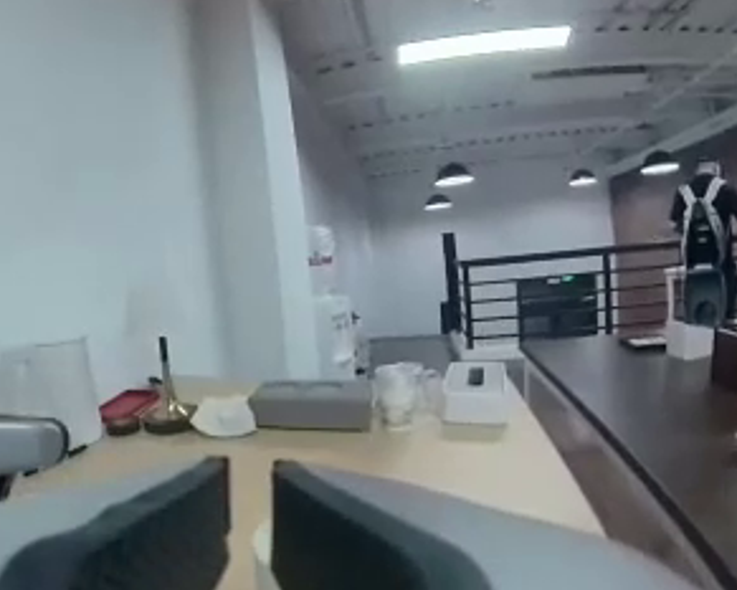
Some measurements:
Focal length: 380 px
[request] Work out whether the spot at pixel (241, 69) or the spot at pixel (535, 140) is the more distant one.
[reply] the spot at pixel (535, 140)
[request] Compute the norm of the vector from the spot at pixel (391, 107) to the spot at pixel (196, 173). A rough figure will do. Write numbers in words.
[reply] twelve feet
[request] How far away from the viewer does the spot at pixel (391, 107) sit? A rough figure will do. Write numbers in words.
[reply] fourteen feet
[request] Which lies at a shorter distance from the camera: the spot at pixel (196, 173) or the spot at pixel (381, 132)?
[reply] the spot at pixel (196, 173)
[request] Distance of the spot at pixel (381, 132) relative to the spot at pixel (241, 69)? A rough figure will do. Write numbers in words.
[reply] twelve feet
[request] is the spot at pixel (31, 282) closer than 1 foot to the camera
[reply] no
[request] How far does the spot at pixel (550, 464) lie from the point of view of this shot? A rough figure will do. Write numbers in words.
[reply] two feet
